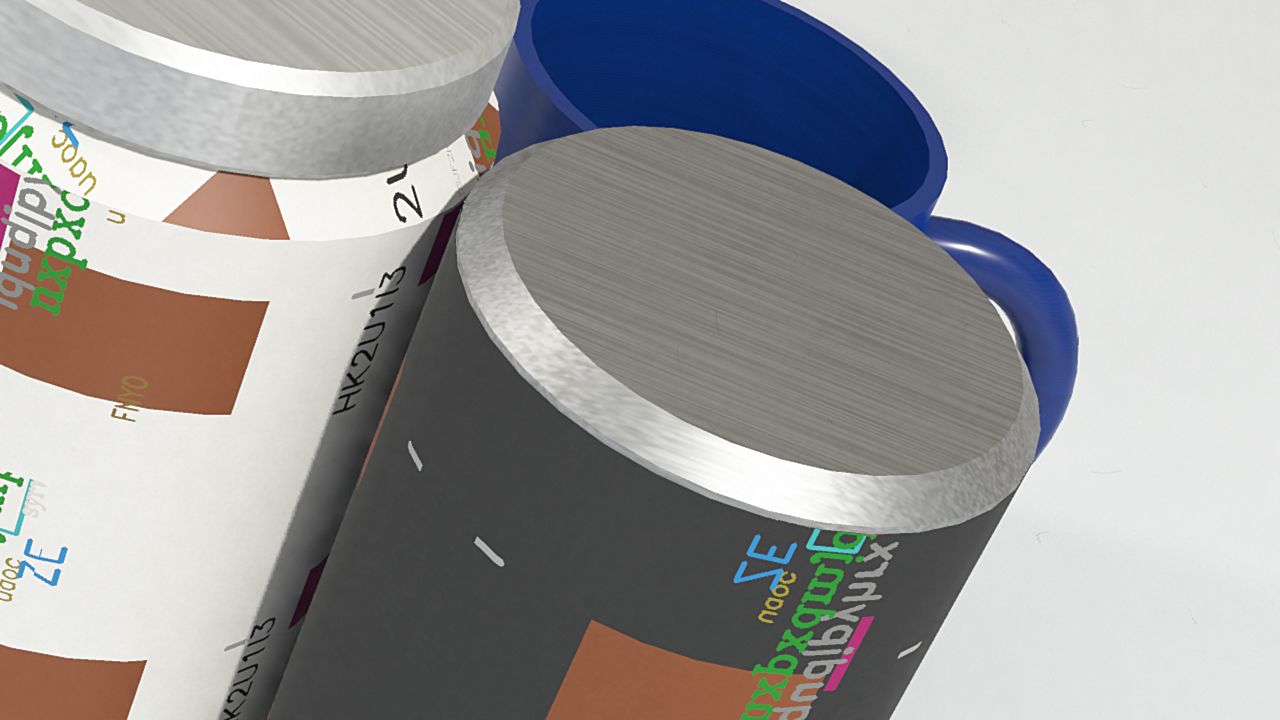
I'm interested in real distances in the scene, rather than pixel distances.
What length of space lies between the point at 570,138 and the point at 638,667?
6.8 centimetres

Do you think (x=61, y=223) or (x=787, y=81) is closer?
(x=61, y=223)

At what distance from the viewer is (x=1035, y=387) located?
43.6 cm

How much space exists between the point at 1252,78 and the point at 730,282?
416mm

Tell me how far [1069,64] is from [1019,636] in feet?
0.764

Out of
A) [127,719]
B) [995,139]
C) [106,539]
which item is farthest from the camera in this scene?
[995,139]

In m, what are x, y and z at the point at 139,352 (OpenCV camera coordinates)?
(-0.059, -0.001, 0.322)

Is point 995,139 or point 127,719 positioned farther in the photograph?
point 995,139

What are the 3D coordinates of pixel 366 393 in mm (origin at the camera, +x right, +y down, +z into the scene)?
(-35, 4, 347)

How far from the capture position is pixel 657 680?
1.021ft

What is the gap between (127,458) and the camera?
0.331 meters

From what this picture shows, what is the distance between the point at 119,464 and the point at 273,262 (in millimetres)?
34

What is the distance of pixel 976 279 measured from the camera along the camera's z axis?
0.424 meters

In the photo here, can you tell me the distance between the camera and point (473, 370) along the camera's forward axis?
0.309m

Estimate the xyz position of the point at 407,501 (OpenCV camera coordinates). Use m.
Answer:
(-0.027, 0.017, 0.323)

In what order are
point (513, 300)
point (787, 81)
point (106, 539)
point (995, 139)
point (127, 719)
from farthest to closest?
point (995, 139), point (787, 81), point (127, 719), point (106, 539), point (513, 300)

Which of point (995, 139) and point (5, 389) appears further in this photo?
point (995, 139)

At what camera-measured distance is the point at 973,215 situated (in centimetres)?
59.6

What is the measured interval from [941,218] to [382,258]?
0.406 feet

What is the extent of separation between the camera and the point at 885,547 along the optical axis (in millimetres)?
304

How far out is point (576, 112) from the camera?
38.8cm

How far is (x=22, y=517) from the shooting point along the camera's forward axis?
1.102 feet
